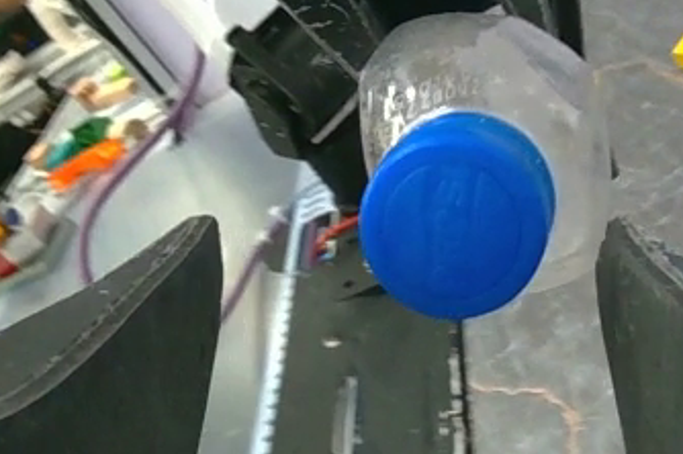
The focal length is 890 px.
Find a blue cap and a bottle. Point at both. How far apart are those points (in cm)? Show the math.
Blue cap: pixel (457, 217), depth ≈ 13.4 cm
Bottle: pixel (485, 135), depth ≈ 13.5 cm
Offset across the image ≈ 1.3 cm
Depth offset = 13.5 - 13.4 = 0.1 cm
Distance = sqrt(offset across the image^2 + depth offset^2) = sqrt(1.3^2 + 0.1^2) = 1.3 cm
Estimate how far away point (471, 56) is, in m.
0.18
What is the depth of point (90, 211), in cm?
85.4
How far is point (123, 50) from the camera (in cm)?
87.0
